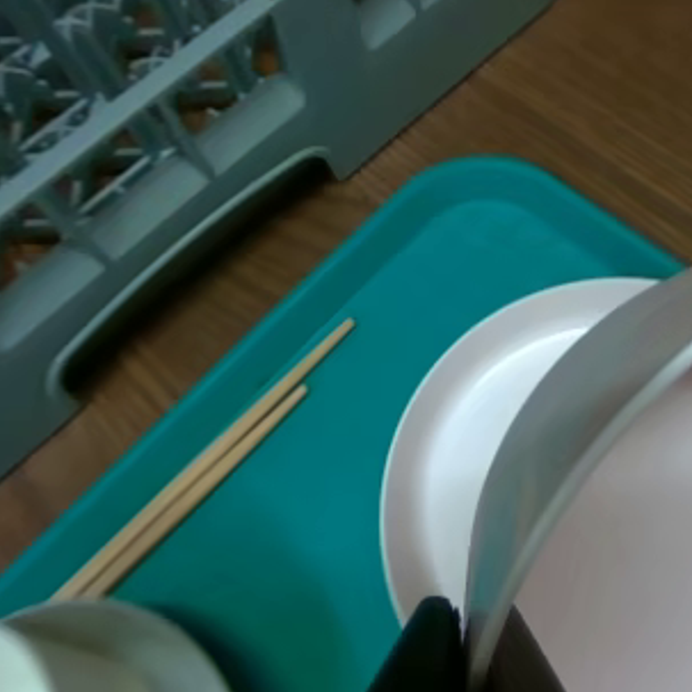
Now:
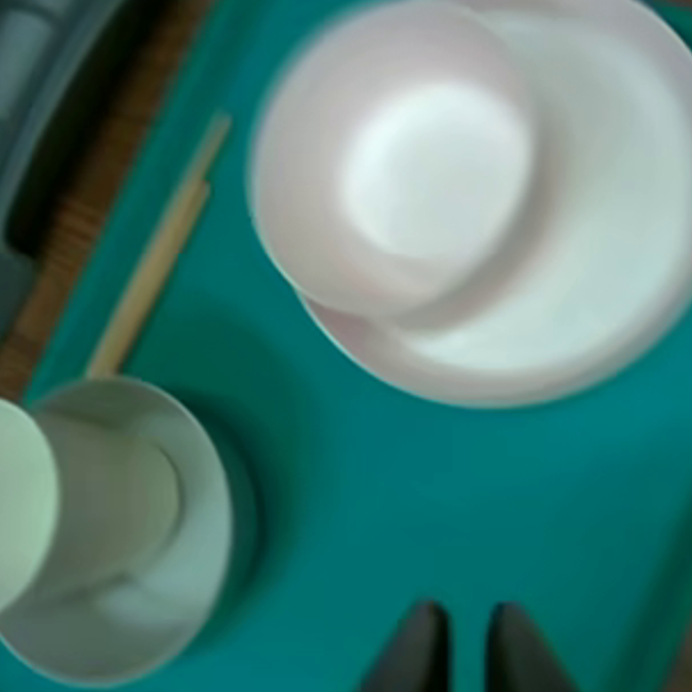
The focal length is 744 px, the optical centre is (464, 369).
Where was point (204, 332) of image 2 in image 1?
[248, 553]
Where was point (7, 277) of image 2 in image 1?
[43, 416]
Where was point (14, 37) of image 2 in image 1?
[168, 187]
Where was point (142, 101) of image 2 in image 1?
[259, 271]
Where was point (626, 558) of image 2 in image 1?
out of view
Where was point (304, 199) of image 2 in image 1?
[416, 452]
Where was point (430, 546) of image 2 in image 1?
out of view
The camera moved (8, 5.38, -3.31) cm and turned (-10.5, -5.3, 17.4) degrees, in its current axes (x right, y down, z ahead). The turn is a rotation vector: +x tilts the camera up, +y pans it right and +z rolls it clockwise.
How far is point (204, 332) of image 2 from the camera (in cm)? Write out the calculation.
Match in image 1: (248, 553)
Lens distortion: small
Corrected for the turn = (248, 553) rotated by (10.5, 5.3, -17.4) degrees = (367, 456)
Disparity in x = 367 − 204 = 163 px
Pixels from centre = 367 − 464 = -97 px
Depth = (focal length × move right − pixels from centre × move ahead) / disparity = (744 × 8 − (-97) × (-3.31)) / 163 = (5952 − 321.07) / 163 = 5630.93 / 163 = 34.5 cm
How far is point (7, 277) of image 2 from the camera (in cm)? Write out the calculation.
Match in image 1: (43, 416)
Lens distortion: small
Corrected for the turn = (43, 416) rotated by (10.5, 5.3, -17.4) degrees = (143, 390)
Disparity in x = 143 − 7 = 136 px
Pixels from centre = 143 − 464 = -321 px
Depth = (focal length × move right − pixels from centre × move ahead) / disparity = (744 × 8 − (-321) × (-3.31)) / 136 = (5952 − 1062.51) / 136 = 4889.49 / 136 = 36.0 cm
